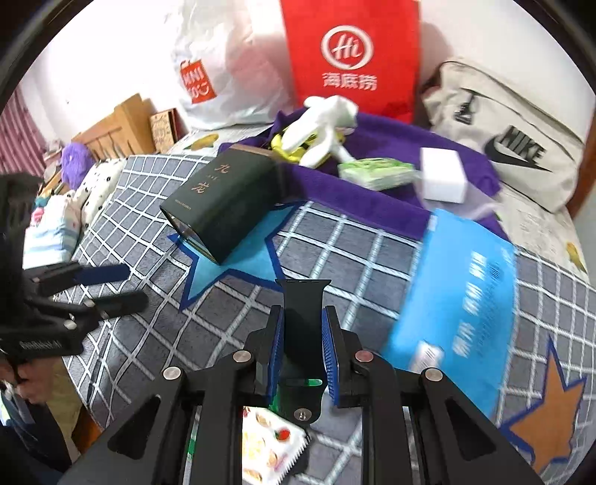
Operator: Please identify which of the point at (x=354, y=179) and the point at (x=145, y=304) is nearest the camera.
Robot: the point at (x=145, y=304)
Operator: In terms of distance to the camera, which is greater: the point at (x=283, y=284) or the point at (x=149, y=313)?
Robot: the point at (x=149, y=313)
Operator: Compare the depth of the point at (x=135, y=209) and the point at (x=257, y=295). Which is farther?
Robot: the point at (x=135, y=209)
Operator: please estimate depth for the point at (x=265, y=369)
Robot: 0.07 metres
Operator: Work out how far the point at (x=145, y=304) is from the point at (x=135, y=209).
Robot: 0.26 metres
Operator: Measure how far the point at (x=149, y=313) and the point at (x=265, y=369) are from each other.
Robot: 0.20 metres
